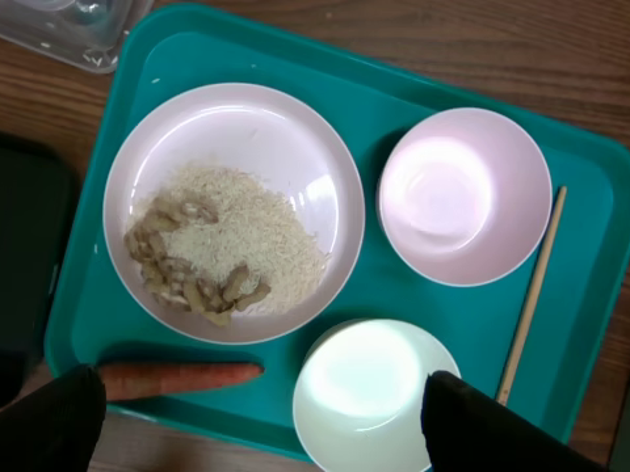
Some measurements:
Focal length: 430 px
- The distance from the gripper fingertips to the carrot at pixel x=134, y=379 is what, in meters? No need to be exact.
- Around 0.23 meters, I'd say.
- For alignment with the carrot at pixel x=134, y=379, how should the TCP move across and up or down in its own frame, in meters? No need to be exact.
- To line the gripper up with the carrot at pixel x=134, y=379 in its own frame, it should move 0.09 meters to the left and 0.15 meters down.
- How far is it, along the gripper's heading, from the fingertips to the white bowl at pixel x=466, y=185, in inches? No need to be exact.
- Approx. 9 inches.
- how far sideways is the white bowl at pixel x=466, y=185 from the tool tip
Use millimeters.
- Just about 154 millimeters to the right.
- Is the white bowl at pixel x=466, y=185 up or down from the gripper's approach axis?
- It's down.
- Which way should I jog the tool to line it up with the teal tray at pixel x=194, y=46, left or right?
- The answer is left.
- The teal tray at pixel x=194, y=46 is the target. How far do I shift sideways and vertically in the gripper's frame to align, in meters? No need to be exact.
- Shift 0.05 meters to the left and 0.06 meters up.
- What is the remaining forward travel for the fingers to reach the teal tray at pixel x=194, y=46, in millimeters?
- About 271 millimeters along the axis.
